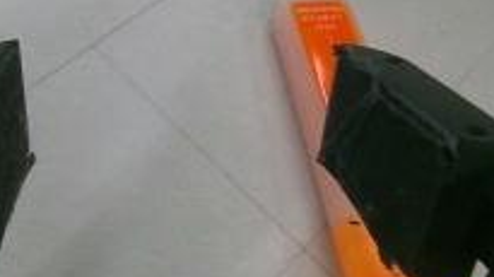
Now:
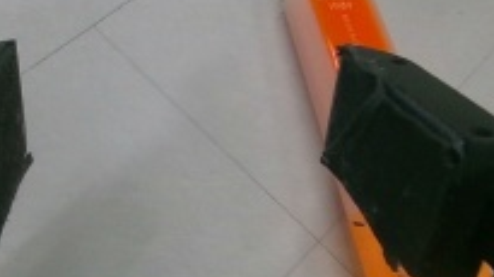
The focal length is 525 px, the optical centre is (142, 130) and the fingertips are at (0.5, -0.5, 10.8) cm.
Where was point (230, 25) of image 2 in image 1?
[221, 45]
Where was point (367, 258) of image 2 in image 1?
[351, 263]
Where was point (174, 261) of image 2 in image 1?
[167, 267]
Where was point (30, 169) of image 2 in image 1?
[32, 171]
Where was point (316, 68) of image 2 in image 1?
[303, 86]
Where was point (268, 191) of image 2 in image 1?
[256, 202]
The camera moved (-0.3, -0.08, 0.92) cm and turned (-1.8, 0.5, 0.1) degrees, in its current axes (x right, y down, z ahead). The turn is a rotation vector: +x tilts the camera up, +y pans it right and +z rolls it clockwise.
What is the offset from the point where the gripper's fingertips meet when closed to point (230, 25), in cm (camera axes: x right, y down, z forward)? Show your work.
Same point in image 1: (221, 45)
Lens distortion: small
Without the rotation = (221, 45) rotated by (1.8, -0.5, -0.1) degrees = (217, 28)
Shift in x = 217 − 230 = -13 px
Pixels from centre = 217 − 142 = 75 px
Depth = (focal length × move right − pixels from centre × move ahead) ÷ shift = (525 × (-0.3) − 75 × 0.92) ÷ (-13) = (-157.5 − 69) ÷ (-13) = -226.5 ÷ (-13) = 17.4 cm
Right of the camera = (x − centre x) × depth ÷ focal length = (230 − 142) × 17.4 ÷ 525 = 2.9 cm
Down from the camera = (y − centre y) × depth ÷ focal length = (25 − 130) × 17.4 ÷ 525 = -3.5 cm
Offset = (right, down, depth) − fingertips = (2.9, -3.5, 17.4) − (0.5, -0.5, 10.8) = (2.4, -3.0, 6.6) cm
Between the fingers? no
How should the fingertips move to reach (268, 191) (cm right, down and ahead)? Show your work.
Same point in image 1: (256, 202)
Lens distortion: small
Without the rotation = (256, 202) rotated by (1.8, -0.5, -0.1) degrees = (251, 185)
Shift in x = 251 − 268 = -17 px
Pixels from centre = 251 − 142 = 109 px
Depth = (focal length × move right − pixels from centre × move ahead) ÷ shift = (525 × (-0.3) − 109 × 0.92) ÷ (-17) = (-157.5 − 100.28) ÷ (-17) = -257.78 ÷ (-17) = 15.2 cm
Right of the camera = (x − centre x) × depth ÷ focal length = (268 − 142) × 15.2 ÷ 525 = 3.6 cm
Down from the camera = (y − centre y) × depth ÷ focal length = (191 − 130) × 15.2 ÷ 525 = 1.8 cm
Offset = (right, down, depth) − fingertips = (3.6, 1.8, 15.2) − (0.5, -0.5, 10.8) = (3.1, 2.3, 4.4) cm
Between the fingers? no
